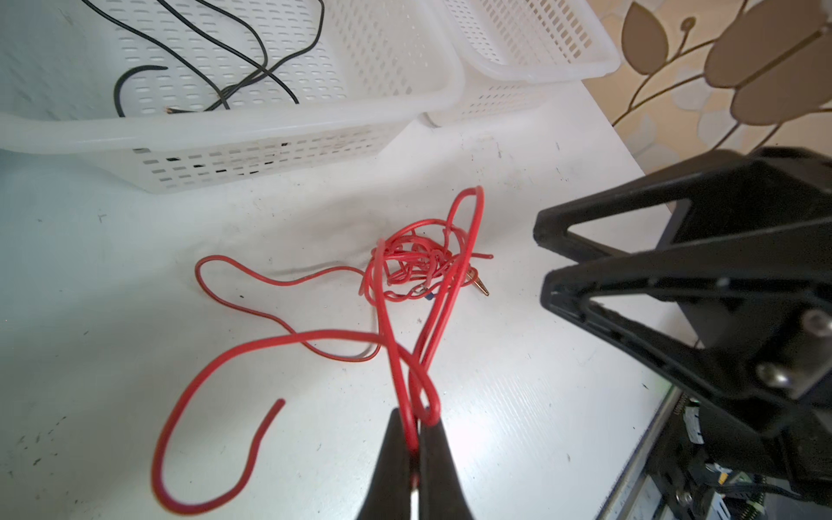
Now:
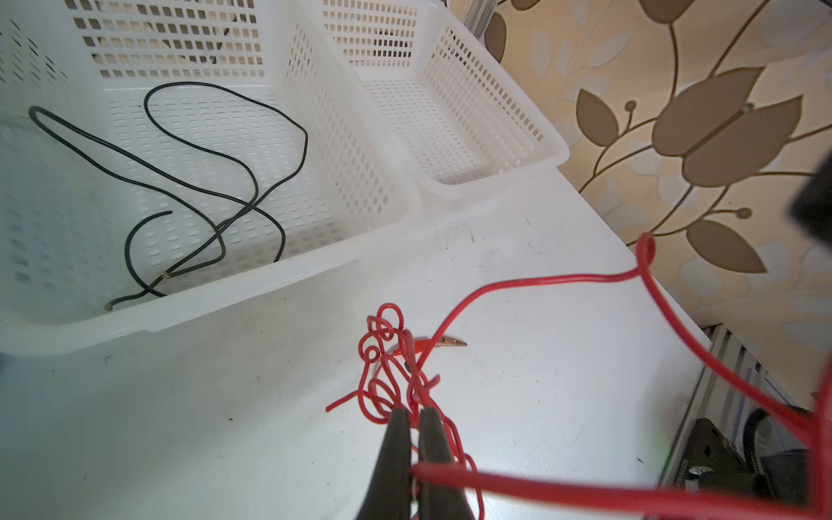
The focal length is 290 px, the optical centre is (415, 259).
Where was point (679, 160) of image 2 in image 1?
[730, 92]
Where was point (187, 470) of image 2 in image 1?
[196, 338]
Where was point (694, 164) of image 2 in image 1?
[746, 97]
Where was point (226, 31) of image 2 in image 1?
out of view
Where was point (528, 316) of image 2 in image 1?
hidden
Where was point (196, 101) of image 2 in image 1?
out of view
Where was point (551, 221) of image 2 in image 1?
[581, 150]
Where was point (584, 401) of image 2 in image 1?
hidden
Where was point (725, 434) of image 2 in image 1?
hidden
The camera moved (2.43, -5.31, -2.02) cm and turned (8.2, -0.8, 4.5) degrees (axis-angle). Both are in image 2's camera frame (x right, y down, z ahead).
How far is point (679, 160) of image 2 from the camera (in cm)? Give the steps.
In image 1: (730, 92)
Lens distortion: small, but non-square pixels can throw off triangulation
Estimated depth ≈ 47.8 cm
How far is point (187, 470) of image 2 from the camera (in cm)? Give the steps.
In image 1: (196, 338)
Lens distortion: small, but non-square pixels can throw off triangulation
Estimated depth ≈ 20.7 cm
